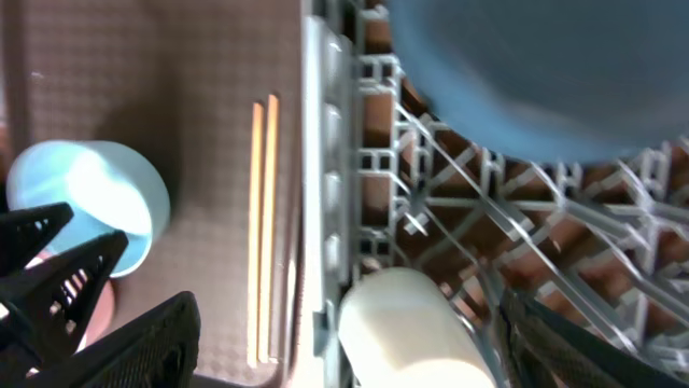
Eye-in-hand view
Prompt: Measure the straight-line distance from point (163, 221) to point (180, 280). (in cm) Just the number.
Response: 6.5

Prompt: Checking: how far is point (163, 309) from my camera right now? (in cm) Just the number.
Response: 8.0

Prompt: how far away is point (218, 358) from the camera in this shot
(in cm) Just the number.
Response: 34.0

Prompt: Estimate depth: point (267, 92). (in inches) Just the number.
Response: 11.2

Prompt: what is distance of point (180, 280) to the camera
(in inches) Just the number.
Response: 13.1

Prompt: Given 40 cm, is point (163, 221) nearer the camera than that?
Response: yes

